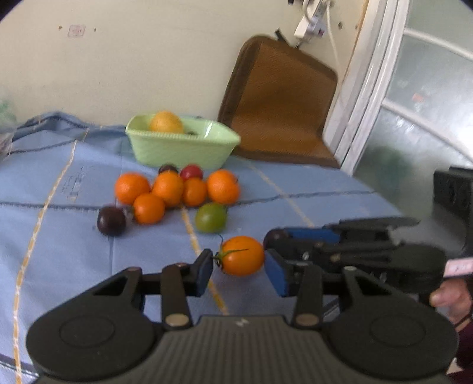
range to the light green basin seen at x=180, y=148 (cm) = 28.7
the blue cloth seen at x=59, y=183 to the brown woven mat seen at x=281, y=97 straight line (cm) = 51.5
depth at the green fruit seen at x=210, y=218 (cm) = 20.3
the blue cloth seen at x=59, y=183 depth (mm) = 202
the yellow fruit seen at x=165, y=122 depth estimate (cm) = 35.3
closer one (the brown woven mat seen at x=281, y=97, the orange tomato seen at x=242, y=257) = orange tomato
